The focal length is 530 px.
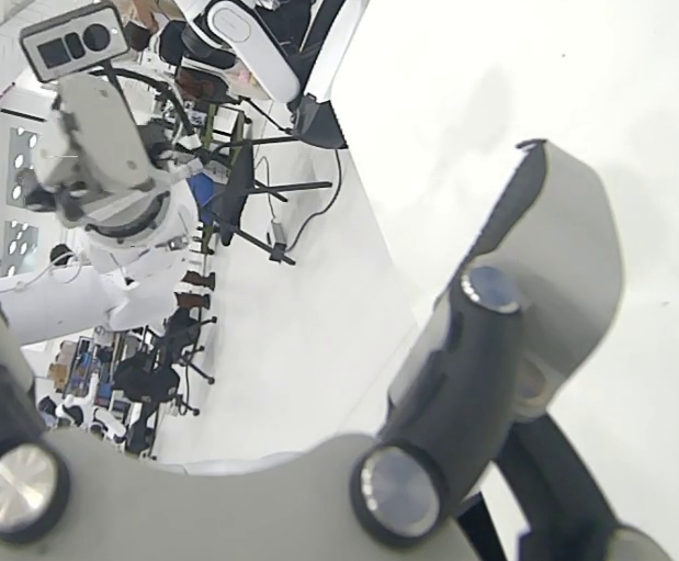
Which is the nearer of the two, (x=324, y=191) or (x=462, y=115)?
(x=462, y=115)

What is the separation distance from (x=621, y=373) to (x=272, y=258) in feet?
9.566

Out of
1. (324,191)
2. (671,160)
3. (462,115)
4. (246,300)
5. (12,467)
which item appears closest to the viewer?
(12,467)

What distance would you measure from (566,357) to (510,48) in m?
0.311

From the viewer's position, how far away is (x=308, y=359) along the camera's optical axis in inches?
101.57

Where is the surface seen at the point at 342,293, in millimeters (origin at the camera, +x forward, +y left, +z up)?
(2312, -14, -31)

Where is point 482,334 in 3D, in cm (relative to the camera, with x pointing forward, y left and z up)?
(7.7, -1.9, -0.6)

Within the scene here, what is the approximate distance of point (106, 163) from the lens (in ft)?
0.697

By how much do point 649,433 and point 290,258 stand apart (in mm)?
2791

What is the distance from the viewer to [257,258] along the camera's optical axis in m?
3.741

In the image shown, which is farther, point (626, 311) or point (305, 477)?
point (626, 311)

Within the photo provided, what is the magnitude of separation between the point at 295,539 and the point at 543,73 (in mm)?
310

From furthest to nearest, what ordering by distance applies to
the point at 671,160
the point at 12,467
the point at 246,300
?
1. the point at 246,300
2. the point at 671,160
3. the point at 12,467

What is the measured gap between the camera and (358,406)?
2.088 meters

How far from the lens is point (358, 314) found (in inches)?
85.17

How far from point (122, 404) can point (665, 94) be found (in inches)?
191.66

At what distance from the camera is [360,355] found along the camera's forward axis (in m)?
2.116

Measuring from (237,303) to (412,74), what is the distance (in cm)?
376.4

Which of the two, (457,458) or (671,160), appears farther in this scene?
(671,160)

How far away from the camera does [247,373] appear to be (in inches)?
137.69

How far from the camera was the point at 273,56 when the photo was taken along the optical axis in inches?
66.69

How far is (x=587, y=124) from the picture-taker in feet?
0.902

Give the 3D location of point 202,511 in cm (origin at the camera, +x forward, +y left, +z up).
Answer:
(6.3, 1.6, -2.6)
